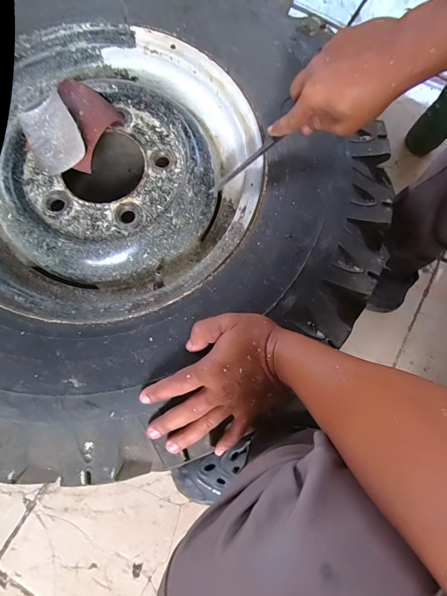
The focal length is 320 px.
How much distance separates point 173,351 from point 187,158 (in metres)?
0.273

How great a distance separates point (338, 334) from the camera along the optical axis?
1.212ft

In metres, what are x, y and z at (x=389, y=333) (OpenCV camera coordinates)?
(0.299, 0.064, 0.578)

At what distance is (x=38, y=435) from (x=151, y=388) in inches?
4.90

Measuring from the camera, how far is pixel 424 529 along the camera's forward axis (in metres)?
0.129

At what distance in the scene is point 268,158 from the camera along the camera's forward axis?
431mm

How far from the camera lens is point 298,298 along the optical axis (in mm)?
363

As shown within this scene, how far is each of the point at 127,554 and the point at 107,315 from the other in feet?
1.223

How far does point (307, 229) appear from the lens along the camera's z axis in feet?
1.249

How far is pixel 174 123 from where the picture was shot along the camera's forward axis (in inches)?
18.03

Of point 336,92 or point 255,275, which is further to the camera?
point 255,275

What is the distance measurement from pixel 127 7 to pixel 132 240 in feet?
1.157

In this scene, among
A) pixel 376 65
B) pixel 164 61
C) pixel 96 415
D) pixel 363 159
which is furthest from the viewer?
pixel 164 61

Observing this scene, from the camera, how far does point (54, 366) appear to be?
0.334m

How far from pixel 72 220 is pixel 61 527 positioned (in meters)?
0.451

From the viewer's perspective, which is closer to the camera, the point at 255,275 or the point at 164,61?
the point at 255,275

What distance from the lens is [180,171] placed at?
0.454 metres

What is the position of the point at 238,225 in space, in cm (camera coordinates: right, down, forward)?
(2.0, -9.6, 42.3)

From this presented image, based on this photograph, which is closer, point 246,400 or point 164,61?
point 246,400

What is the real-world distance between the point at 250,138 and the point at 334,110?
0.550ft

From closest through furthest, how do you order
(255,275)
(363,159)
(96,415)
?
(96,415) → (255,275) → (363,159)

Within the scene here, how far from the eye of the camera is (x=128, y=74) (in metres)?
0.513

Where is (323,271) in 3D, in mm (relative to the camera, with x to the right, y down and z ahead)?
(117, -31, 374)
